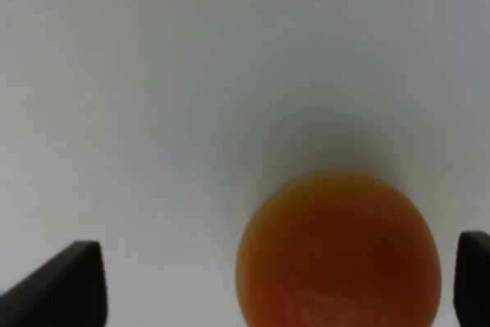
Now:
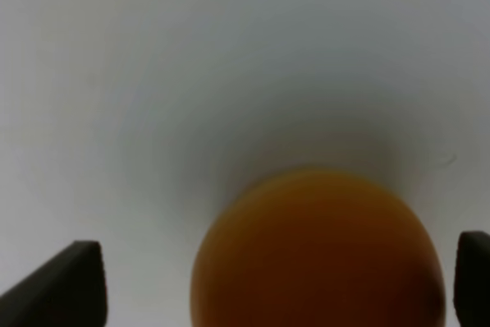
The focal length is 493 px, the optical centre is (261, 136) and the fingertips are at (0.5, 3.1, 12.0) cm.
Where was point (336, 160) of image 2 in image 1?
[348, 166]
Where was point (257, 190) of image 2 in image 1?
[286, 188]
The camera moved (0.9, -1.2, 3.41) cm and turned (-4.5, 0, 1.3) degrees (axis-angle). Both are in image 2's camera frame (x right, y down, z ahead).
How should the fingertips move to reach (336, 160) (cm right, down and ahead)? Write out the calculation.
Match in image 1: (348, 166)
Lens distortion: small
Corrected for the turn = (348, 166) rotated by (4.5, 0, -1.3) degrees = (348, 125)
Shift in y = 125 - 160 = -35 px
Pixels from centre = 125 - 136 = -11 px
Depth = (focal length * move down - pixels from centre * move ahead) / shift = (493 * (-1.2) - (-11) * 3.41) / (-35) = (-591.6 - (-37.51)) / (-35) = -554.09 / (-35) = 15.8 cm
Right of the camera = (x - centre x) * depth / focal length = (336 - 261) * 15.8 / 493 = 2.4 cm
Down from the camera = (y - centre y) * depth / focal length = (160 - 136) * 15.8 / 493 = 0.8 cm
From the fingertips = (right, down, depth) - fingertips = (2.4, 0.8, 15.8) - (0.5, 3.1, 12.0) = (1.9, -2.3, 3.8) cm
Between the fingers? no
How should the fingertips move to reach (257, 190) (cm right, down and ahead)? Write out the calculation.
Match in image 1: (286, 188)
Lens distortion: small
Corrected for the turn = (286, 188) rotated by (4.5, 0, -1.3) degrees = (287, 149)
Shift in y = 149 - 190 = -41 px
Pixels from centre = 149 - 136 = 13 px
Depth = (focal length * move down - pixels from centre * move ahead) / shift = (493 * (-1.2) - 13 * 3.41) / (-41) = (-591.6 - 44.33) / (-41) = -635.93 / (-41) = 15.5 cm
Right of the camera = (x - centre x) * depth / focal length = (257 - 261) * 15.5 / 493 = -0.1 cm
Down from the camera = (y - centre y) * depth / focal length = (190 - 136) * 15.5 / 493 = 1.7 cm
From the fingertips = (right, down, depth) - fingertips = (-0.1, 1.7, 15.5) - (0.5, 3.1, 12.0) = (-0.6, -1.4, 3.5) cm
Between the fingers? no
